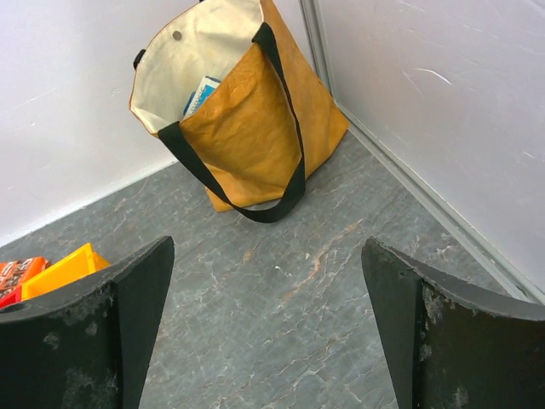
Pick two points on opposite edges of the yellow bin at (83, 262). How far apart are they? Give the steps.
Real size ≈ 12.5 cm
Edge pixels: (21, 292), (97, 254)
Size in pixels = sqrt((97 - 21)^2 + (292 - 254)^2) = 85 px
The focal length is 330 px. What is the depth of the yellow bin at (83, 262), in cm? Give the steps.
Distance = focal length * real size / size in pixels = 330 * 12.5 / 85 = 48.5 cm
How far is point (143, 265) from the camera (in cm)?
11.6
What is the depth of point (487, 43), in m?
0.314
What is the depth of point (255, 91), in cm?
41.7
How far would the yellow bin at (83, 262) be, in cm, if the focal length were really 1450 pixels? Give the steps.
Distance = focal length * real size / size in pixels = 1450 * 12.5 / 85 = 213.2 cm
